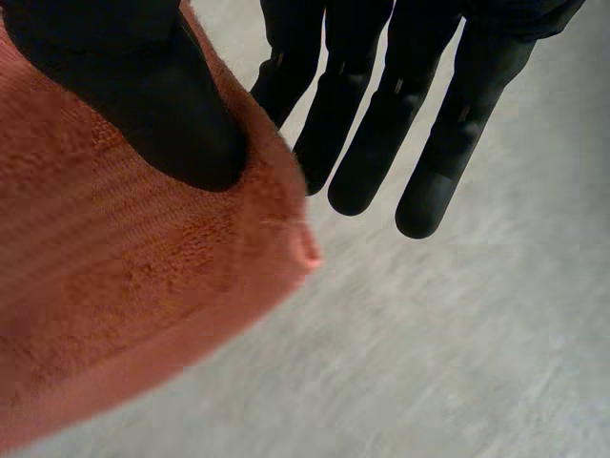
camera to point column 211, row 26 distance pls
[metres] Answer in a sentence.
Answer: Its depth is about 0.553 metres.
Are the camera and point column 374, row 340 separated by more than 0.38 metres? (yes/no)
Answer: yes
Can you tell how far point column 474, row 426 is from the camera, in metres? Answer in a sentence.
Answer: The depth is 0.638 metres.
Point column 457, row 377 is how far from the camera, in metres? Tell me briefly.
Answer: About 0.630 metres.
